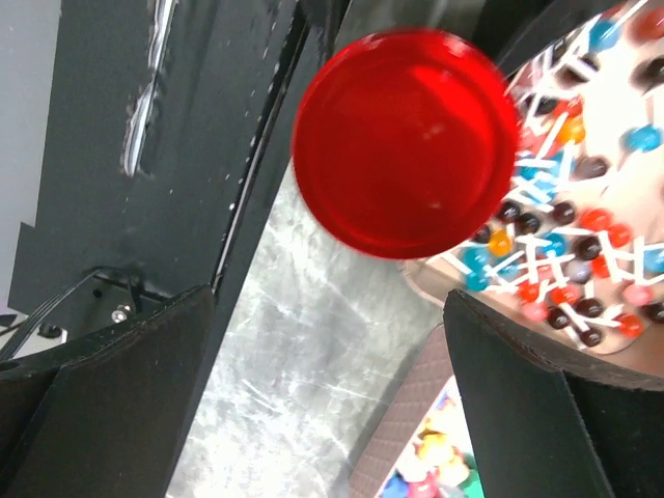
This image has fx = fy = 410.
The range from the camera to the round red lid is 4 in.
